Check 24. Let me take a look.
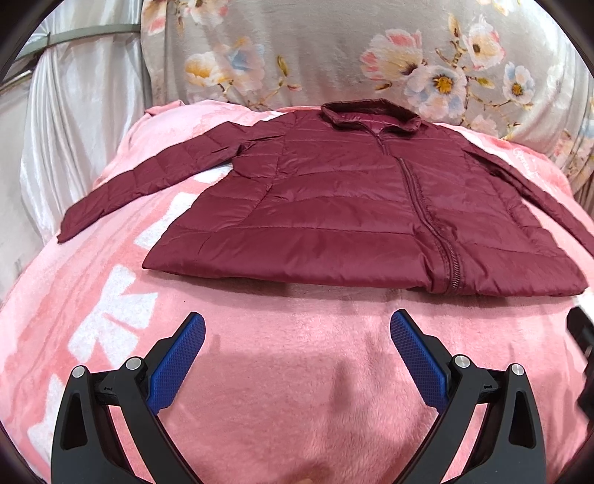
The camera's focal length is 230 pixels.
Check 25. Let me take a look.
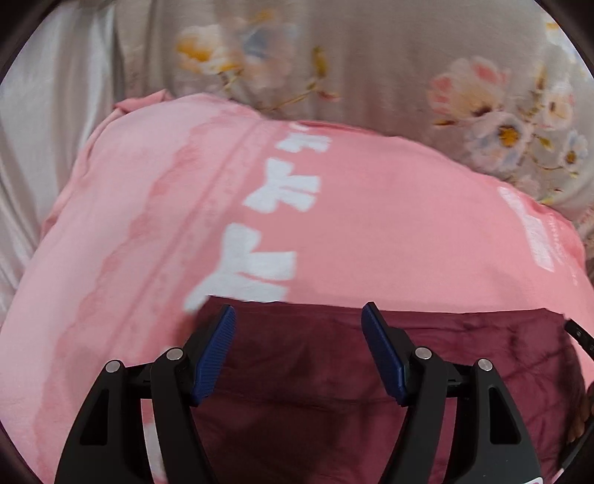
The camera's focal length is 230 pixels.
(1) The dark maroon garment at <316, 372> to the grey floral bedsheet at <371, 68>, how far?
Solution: 47.0 centimetres
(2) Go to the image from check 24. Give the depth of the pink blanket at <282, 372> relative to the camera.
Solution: 12.7 centimetres
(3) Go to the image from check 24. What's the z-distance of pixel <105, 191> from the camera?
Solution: 31.9 centimetres
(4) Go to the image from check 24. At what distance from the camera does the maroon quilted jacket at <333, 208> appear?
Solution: 20.2 centimetres
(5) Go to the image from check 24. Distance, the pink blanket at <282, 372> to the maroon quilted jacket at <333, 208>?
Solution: 14.1 centimetres
